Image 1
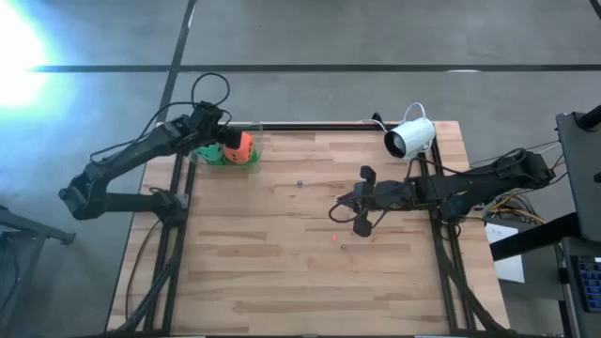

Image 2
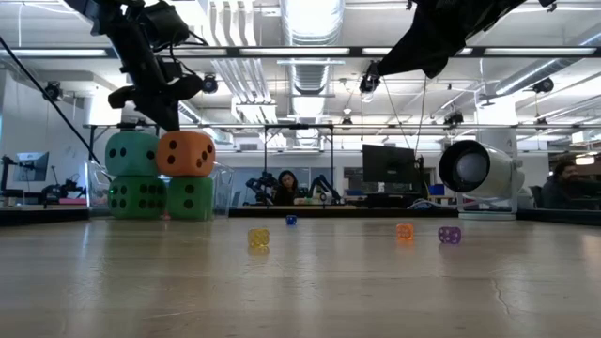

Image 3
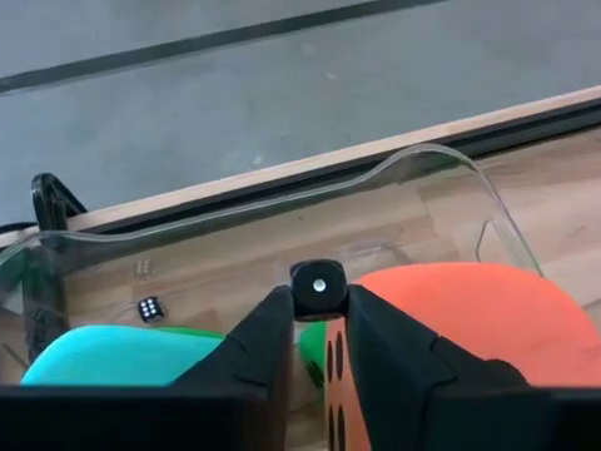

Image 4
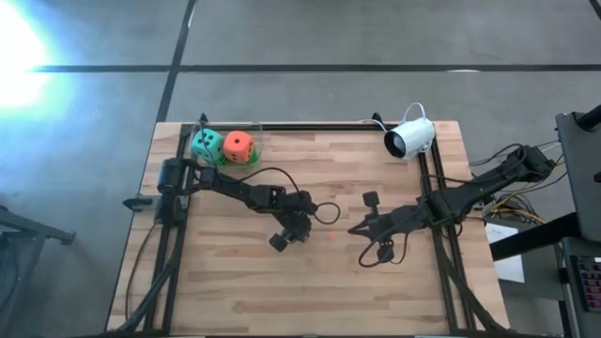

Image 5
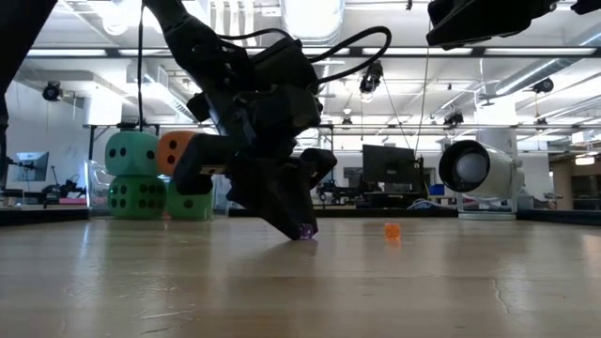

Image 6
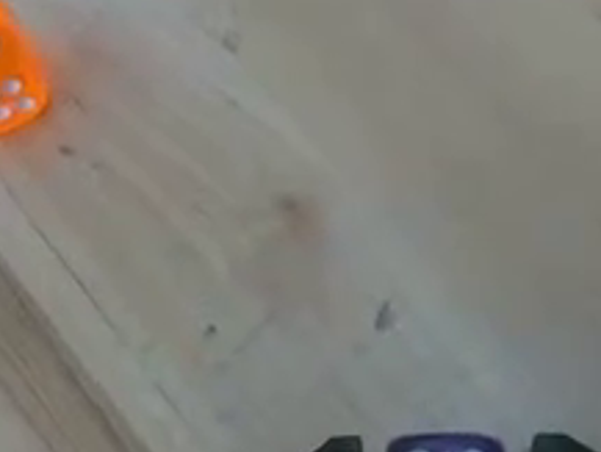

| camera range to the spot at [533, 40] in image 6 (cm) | 13.2 |
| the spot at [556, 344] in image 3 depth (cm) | 12.5 |
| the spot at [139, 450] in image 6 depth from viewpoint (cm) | 11.5 |
